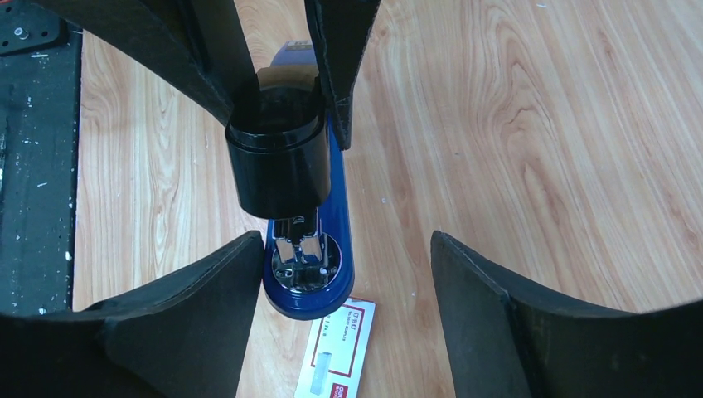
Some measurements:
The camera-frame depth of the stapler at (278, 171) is 9.0 centimeters.
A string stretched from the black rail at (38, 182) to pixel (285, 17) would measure 25.6 centimeters.
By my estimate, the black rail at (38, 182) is 30.1 centimeters from the camera.
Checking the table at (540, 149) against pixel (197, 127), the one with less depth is the table at (540, 149).
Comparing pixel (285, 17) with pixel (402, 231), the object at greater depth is pixel (285, 17).
